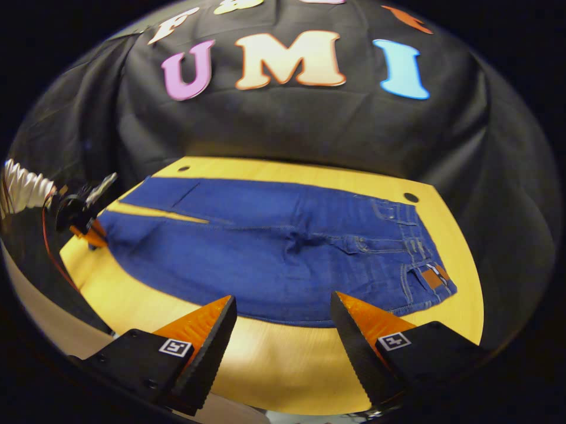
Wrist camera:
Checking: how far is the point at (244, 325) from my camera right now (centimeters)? 22.5 cm
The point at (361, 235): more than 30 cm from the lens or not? Yes
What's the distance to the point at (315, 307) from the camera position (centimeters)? 24.8 cm
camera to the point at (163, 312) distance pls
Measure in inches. 8.7 in
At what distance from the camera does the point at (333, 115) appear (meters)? 0.533 m
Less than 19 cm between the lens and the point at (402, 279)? No
